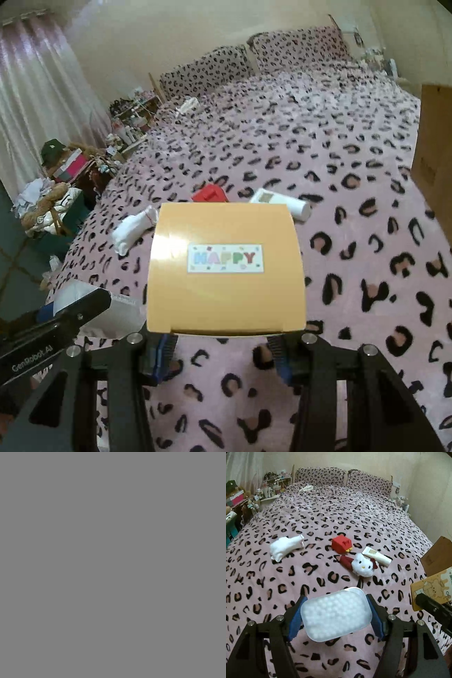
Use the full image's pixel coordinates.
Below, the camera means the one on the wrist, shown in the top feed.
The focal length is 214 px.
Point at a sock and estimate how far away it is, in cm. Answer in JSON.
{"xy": [133, 230], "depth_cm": 43.1}
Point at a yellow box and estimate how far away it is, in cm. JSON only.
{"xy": [226, 268], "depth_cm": 7.8}
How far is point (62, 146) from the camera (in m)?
1.09
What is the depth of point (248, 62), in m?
1.19
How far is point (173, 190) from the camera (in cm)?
52.2
